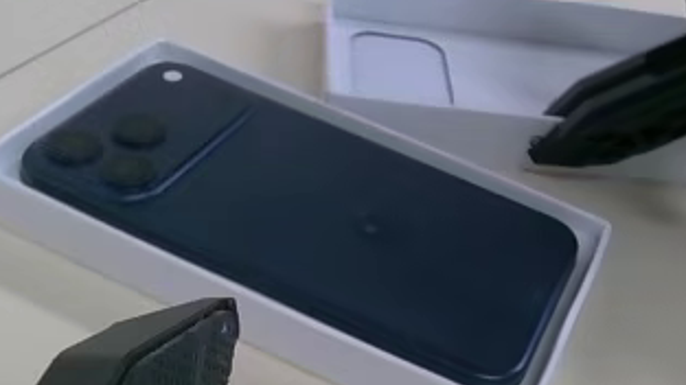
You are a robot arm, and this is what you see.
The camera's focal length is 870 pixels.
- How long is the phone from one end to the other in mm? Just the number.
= 154
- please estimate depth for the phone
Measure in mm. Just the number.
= 248
